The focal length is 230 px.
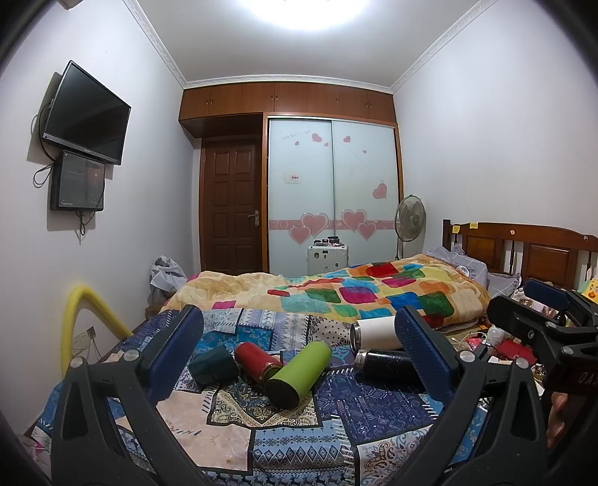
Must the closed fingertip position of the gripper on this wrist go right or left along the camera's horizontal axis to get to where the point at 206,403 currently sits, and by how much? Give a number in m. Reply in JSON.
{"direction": "left", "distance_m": 0.158}

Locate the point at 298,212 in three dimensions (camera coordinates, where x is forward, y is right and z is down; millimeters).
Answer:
(2346, -13, -295)

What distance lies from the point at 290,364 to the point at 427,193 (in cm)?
209.6

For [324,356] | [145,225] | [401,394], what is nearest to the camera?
[401,394]

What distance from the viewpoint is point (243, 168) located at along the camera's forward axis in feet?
9.289

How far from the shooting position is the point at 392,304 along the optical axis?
0.893 meters

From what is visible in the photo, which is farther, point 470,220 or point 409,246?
point 409,246

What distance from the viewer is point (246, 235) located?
290.0 centimetres

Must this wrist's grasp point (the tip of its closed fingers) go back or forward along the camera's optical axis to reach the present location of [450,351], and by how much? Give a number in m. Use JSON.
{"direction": "back", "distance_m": 0.064}

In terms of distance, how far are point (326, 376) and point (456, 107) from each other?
1995 mm

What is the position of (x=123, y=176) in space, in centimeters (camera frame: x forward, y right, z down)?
(125.3, -127.4, -46.7)

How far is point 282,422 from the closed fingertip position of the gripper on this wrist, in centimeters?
27.7

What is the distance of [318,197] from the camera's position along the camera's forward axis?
7.699 ft

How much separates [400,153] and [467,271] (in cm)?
172.1

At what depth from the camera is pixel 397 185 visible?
93.98 inches

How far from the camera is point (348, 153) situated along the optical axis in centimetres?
232.0

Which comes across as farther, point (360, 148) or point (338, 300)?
point (360, 148)

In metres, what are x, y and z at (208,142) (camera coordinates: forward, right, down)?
(2.765, -1.242, -1.337)

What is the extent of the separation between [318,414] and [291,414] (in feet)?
0.143

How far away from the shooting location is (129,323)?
4.085 feet

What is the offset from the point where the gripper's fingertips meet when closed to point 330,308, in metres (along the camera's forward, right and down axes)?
(0.696, 0.114, 0.215)

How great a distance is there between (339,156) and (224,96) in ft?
4.823

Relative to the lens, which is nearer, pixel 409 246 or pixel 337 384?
pixel 337 384

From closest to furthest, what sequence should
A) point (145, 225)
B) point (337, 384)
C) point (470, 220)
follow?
1. point (337, 384)
2. point (470, 220)
3. point (145, 225)

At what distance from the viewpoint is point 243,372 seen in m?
0.407

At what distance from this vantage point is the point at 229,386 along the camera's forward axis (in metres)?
0.356

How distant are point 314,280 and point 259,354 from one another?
86.6 cm
